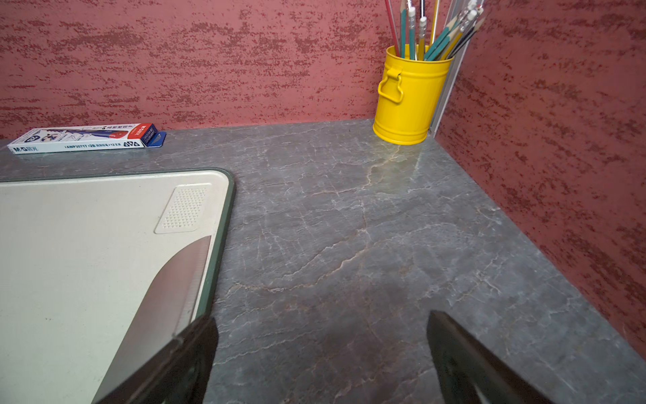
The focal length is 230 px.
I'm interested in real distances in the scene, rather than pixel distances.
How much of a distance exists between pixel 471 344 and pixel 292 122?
0.427 meters

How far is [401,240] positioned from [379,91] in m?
0.223

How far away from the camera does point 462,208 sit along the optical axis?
27.4 cm

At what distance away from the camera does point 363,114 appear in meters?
0.460

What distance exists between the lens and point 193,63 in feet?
1.189

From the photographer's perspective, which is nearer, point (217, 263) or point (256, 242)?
point (217, 263)

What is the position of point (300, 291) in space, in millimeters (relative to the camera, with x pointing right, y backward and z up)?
(-17, -202, -76)

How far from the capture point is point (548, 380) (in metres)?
0.158

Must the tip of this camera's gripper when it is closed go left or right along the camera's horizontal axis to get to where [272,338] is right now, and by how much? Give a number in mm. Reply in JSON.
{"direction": "left", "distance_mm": 37}

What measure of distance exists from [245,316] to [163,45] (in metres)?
0.387

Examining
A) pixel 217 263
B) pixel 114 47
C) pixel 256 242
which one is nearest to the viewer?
pixel 217 263

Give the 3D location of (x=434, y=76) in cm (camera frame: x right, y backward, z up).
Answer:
(15.8, -31.1, 15.6)

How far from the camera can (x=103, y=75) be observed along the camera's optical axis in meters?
0.356

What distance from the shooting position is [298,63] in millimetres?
386

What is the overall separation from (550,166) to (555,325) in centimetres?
18.3

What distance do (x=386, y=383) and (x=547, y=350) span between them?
0.128 m

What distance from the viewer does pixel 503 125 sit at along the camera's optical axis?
12.99 inches

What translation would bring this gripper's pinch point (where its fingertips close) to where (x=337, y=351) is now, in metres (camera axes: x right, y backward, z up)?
(0.013, -0.074, -0.056)

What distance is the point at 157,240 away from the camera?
0.229 meters

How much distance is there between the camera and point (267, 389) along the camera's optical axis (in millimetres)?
154

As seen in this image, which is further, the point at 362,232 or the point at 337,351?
the point at 362,232

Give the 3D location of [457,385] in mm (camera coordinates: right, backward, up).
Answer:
(48, -78, -61)

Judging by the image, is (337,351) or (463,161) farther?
(463,161)

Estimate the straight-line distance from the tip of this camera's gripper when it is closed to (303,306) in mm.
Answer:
104

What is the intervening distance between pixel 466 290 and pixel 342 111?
1.154 feet

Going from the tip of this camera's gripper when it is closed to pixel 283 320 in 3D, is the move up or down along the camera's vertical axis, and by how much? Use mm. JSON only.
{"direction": "down", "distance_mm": 42}

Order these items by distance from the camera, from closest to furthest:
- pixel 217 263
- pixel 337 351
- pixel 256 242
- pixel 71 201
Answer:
pixel 337 351 < pixel 217 263 < pixel 256 242 < pixel 71 201
